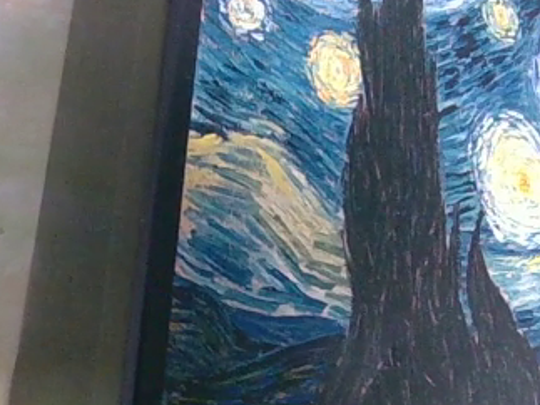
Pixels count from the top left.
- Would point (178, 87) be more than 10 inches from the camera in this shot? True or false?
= false
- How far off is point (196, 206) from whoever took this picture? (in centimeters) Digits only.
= 10.4
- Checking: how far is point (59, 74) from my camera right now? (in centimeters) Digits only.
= 18.5
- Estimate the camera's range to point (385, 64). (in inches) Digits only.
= 5.3
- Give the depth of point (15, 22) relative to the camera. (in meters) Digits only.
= 0.181
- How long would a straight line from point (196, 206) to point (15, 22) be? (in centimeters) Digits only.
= 11.0
